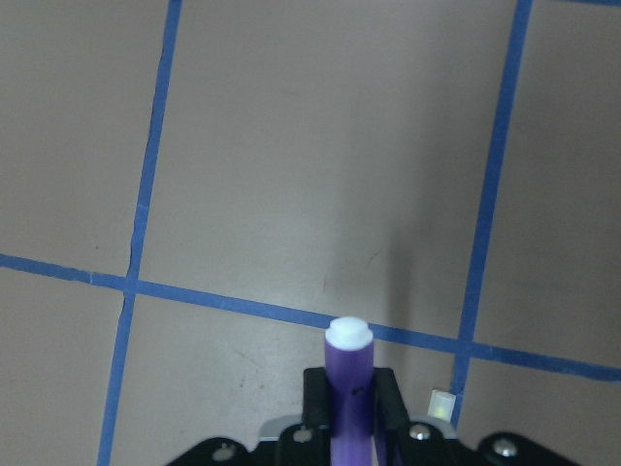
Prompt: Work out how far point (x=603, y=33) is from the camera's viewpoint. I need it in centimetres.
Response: 29.3

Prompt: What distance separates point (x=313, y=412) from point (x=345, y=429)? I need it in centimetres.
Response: 1.6

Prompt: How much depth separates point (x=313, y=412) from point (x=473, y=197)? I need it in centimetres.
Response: 17.4

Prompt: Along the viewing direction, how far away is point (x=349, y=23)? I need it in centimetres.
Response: 31.3

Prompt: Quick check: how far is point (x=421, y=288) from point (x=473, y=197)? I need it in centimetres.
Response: 7.1

